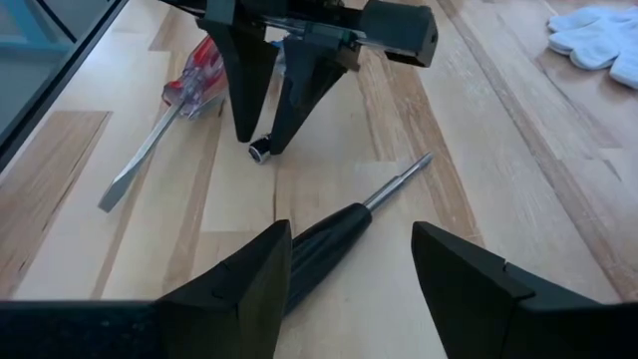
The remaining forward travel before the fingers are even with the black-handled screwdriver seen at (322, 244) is 5.4cm.
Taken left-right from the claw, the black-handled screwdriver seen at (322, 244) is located 1.1cm to the left.
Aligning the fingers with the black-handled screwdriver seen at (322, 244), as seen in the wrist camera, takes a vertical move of 3.7cm down.
